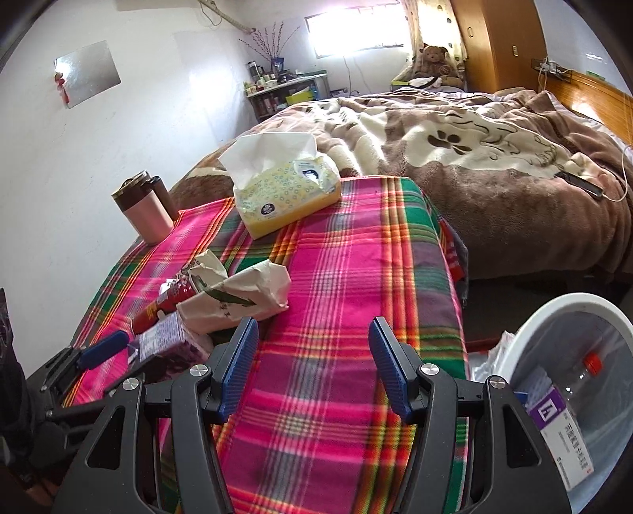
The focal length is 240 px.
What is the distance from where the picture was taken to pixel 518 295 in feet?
1.226

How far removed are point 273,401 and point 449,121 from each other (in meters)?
0.758

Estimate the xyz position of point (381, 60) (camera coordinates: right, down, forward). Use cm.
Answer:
(68.6, -196.2, 167.9)

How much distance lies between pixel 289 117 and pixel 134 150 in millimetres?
912

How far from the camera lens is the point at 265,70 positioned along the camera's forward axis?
1.941m

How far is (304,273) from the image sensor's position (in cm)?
24.1

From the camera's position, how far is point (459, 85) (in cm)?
143.3

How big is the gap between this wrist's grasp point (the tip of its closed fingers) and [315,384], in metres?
0.060

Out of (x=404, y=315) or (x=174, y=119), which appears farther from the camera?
(x=174, y=119)

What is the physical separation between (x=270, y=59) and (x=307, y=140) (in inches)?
99.26

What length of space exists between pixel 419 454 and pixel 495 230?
441mm

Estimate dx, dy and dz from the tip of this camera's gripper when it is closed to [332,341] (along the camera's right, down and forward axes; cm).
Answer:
(1.6, 2.4, 5.3)

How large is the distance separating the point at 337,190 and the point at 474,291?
0.355 metres

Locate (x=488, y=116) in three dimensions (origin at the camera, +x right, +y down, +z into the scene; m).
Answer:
(0.707, -0.582, 0.644)

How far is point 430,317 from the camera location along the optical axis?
0.170 m

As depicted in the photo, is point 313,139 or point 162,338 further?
point 313,139

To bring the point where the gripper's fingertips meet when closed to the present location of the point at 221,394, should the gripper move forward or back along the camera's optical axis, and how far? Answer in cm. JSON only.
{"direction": "back", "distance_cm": 6.0}

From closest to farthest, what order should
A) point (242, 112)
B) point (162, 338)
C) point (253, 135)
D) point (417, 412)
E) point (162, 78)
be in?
1. point (417, 412)
2. point (162, 338)
3. point (253, 135)
4. point (162, 78)
5. point (242, 112)

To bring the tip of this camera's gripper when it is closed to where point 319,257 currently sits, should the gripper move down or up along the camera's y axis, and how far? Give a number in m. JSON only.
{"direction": "up", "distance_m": 0.042}

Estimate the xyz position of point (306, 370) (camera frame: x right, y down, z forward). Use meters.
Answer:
(-0.003, 0.080, 0.170)

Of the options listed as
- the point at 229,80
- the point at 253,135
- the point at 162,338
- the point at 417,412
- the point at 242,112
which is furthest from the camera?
the point at 242,112

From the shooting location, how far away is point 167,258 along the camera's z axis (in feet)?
1.141

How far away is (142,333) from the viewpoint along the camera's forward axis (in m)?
0.183

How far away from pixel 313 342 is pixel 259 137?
258 millimetres

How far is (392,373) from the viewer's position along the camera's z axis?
83 mm

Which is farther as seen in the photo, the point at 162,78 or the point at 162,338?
the point at 162,78

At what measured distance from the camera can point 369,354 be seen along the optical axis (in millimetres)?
165
